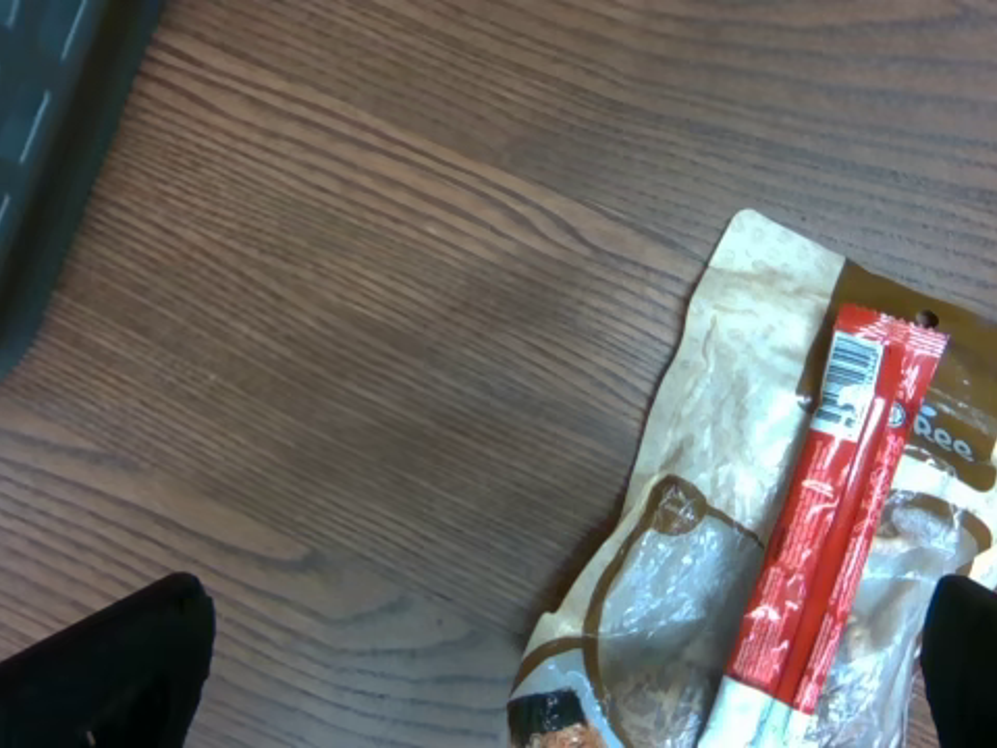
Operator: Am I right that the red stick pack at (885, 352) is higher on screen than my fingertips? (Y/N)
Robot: Y.
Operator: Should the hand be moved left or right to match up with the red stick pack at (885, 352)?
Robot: Pretty sure it's right.
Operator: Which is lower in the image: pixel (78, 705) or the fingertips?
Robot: In the image, pixel (78, 705) appears lower than the fingertips.
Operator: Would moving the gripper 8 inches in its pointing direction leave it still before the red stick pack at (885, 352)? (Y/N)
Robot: N
